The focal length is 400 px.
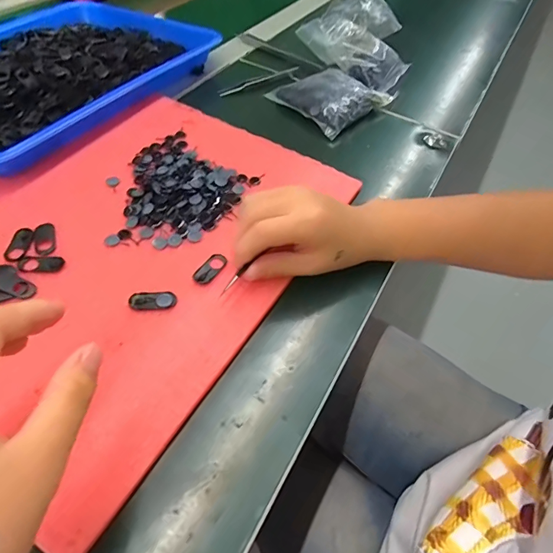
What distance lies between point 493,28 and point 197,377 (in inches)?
39.09

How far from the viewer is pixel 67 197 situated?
0.328 metres

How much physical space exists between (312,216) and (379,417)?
234 mm

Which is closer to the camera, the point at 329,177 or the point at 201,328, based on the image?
the point at 201,328

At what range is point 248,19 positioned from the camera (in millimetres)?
1363

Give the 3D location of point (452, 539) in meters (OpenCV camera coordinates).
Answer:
(0.120, 0.179, 0.272)

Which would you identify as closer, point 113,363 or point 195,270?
point 113,363

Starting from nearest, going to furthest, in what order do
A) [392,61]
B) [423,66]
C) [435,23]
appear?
[392,61], [435,23], [423,66]

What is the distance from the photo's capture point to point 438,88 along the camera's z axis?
1.218 meters

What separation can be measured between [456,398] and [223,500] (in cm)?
26.8

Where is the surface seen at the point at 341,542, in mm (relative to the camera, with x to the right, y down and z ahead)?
(61, 250, 376)

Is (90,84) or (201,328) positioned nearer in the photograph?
(201,328)

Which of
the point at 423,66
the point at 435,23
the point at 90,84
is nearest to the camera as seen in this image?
the point at 90,84

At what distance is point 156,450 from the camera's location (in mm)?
221

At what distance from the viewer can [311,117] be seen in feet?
1.431

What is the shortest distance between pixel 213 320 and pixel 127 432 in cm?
8.5

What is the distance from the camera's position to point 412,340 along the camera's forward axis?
429 mm

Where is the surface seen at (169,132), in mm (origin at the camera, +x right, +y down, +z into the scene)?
(-107, -145, 401)

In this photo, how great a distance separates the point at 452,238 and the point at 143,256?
23.7 cm

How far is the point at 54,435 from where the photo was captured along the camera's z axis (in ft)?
0.477

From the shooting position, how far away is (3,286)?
0.885 feet

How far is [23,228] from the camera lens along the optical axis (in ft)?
1.001

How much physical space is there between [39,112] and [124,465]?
0.350 m
